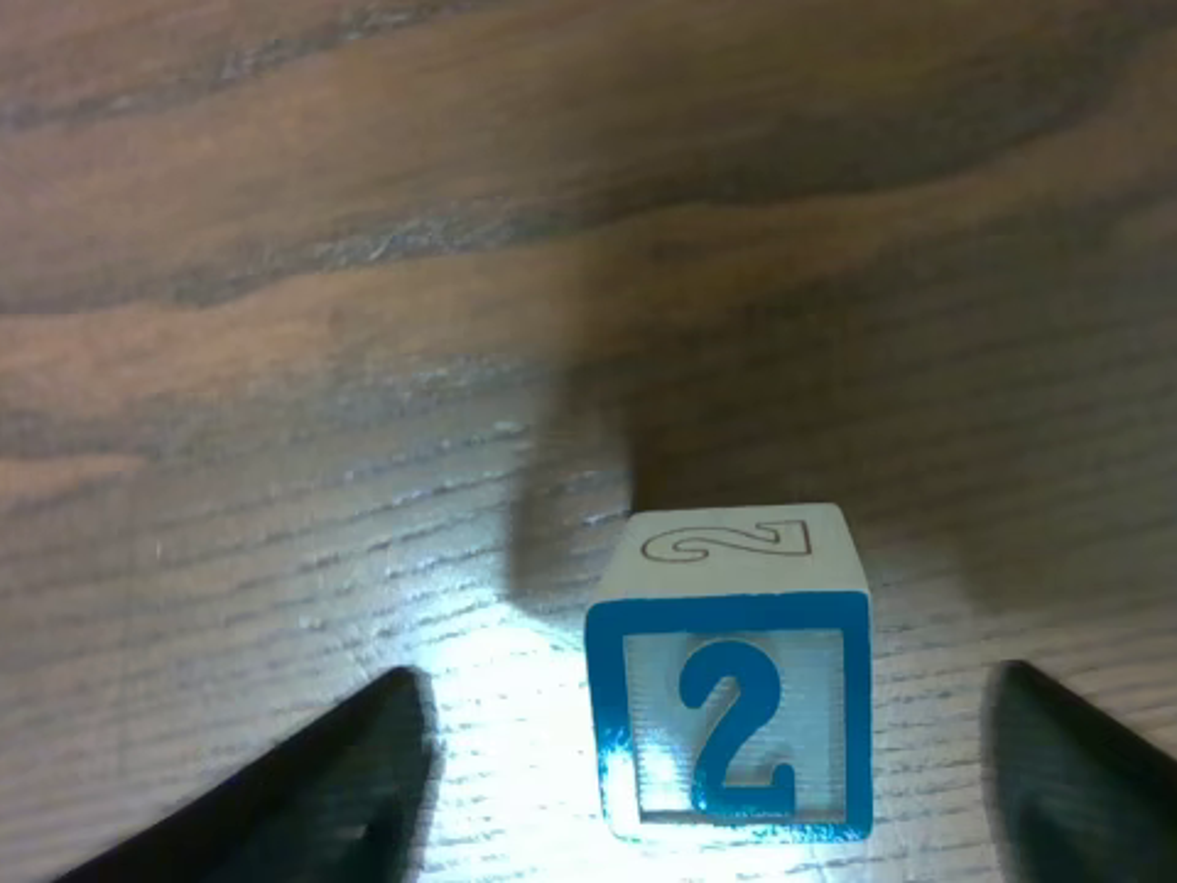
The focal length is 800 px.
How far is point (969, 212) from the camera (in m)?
0.099
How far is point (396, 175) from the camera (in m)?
0.103
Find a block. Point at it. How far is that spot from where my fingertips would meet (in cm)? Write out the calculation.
Where the fingertips would meet: pixel (697, 730), depth ~ 9.5 cm
Block: pixel (731, 609), depth ~ 8.0 cm
Ahead = object depth - fingertip depth = 8.0 - 9.5 = -1.5 cm
Right of the fingertips ~ 0.3 cm
Down from the fingertips ~ -1.8 cm
Total distance = sqrt(ahead**2 + right**2 + down**2) = sqrt((-1.5)**2 + 0.3**2 + (-1.8)**2) = 2.4 cm
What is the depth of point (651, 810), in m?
0.085
